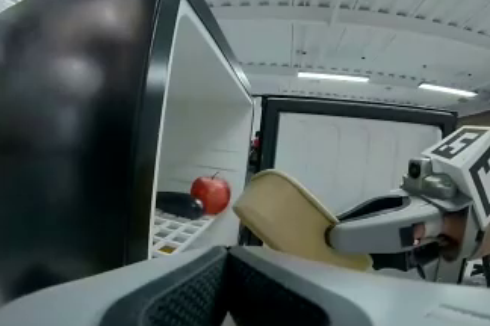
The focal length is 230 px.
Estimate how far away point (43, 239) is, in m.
0.132
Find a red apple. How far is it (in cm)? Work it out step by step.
Position in the image: (212, 192)
Edges: (200, 178), (224, 207)
Size in the image = sqrt((224 - 200)^2 + (207 - 178)^2) = 38 px
True size: about 7.3 cm
Depth = focal length * true size / size in the image = 230 * 7.3 / 38 = 44.2 cm
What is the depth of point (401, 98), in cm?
391.4
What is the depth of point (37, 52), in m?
0.141
